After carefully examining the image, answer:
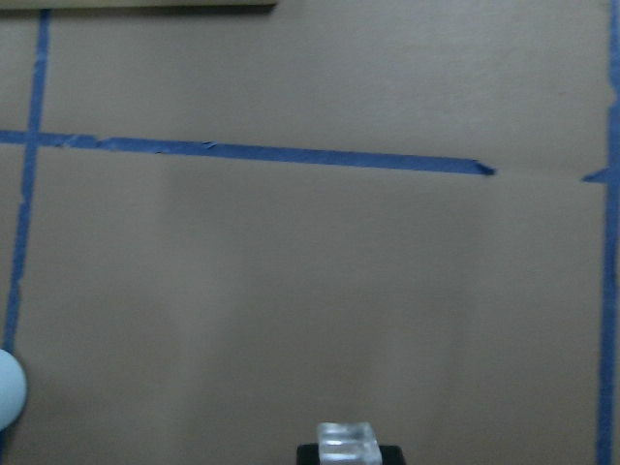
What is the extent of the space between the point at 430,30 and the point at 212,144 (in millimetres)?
166

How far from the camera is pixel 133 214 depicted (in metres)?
0.31

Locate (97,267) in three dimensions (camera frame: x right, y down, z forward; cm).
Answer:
(-14.8, 2.6, 31.1)

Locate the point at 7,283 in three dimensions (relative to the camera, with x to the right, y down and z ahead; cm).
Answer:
(-21.5, 3.7, 31.6)

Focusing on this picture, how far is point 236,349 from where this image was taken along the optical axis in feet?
0.98

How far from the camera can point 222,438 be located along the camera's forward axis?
295 mm

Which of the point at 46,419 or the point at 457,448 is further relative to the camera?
the point at 46,419

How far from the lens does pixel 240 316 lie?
11.79 inches

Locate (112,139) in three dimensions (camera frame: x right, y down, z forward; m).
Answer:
(-0.140, -0.064, 0.316)

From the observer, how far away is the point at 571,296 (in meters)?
0.28

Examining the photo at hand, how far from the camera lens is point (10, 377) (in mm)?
273

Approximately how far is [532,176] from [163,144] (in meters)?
0.25

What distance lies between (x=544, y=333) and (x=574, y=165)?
109 millimetres

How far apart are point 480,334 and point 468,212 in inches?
3.08

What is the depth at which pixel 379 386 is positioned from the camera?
28.8 cm

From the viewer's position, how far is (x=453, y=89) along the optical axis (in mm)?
296

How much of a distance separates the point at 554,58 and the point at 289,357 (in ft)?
0.86

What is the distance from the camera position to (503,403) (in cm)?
28.1

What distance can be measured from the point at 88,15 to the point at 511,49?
29.8 centimetres

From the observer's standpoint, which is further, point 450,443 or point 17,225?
point 17,225

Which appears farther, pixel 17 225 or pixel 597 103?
pixel 17 225
